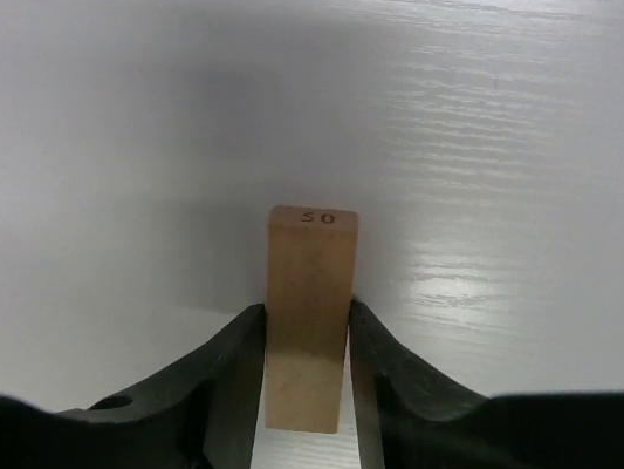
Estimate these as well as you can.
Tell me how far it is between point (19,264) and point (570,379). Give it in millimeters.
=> 189 mm
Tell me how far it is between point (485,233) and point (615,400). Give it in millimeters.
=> 107 mm
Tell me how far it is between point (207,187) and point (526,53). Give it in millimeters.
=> 92 mm
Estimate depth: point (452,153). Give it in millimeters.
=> Maybe 126 mm.
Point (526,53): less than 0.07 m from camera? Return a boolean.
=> False
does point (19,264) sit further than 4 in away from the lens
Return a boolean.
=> True
